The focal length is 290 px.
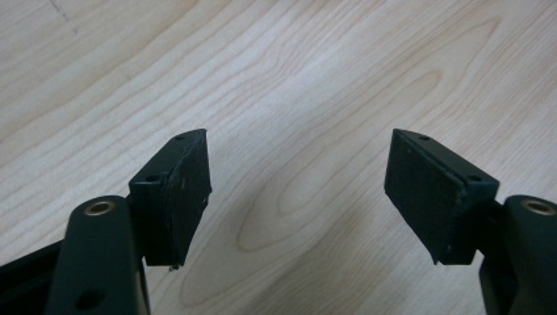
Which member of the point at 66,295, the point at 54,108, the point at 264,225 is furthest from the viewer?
the point at 54,108

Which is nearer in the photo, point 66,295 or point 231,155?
point 66,295

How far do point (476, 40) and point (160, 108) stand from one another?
167 mm

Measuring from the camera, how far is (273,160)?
13.1cm

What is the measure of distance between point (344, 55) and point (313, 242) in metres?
0.095

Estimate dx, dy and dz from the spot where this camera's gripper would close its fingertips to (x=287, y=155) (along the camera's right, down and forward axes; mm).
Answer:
(-1, 4, 24)

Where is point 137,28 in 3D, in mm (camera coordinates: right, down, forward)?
(-79, -72, 157)

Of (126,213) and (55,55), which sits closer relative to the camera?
(126,213)

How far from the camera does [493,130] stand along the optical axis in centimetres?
13.4

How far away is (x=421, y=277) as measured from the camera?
0.375 ft

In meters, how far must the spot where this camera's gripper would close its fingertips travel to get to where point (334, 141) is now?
0.034

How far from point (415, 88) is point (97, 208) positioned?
142 millimetres

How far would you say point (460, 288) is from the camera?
113mm

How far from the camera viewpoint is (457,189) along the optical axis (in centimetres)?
7.0

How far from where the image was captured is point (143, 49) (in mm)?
153

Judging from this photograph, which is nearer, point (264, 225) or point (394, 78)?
point (264, 225)

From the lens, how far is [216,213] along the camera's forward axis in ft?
0.407

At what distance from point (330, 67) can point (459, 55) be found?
67mm

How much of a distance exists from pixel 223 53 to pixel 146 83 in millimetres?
43

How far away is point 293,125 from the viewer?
0.137 metres

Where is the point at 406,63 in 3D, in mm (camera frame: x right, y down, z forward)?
(66, -49, 146)

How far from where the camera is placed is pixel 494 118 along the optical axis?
0.135 meters

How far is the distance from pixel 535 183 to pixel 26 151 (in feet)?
0.771

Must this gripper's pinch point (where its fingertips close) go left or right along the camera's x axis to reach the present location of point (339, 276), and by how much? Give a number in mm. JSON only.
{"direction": "right", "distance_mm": 20}

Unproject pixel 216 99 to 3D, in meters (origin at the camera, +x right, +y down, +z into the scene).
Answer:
(-0.031, -0.029, 0.142)

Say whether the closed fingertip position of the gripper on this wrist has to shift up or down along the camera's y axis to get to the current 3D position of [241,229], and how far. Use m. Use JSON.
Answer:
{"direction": "down", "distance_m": 0.035}

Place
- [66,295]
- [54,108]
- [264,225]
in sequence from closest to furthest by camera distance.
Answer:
[66,295]
[264,225]
[54,108]
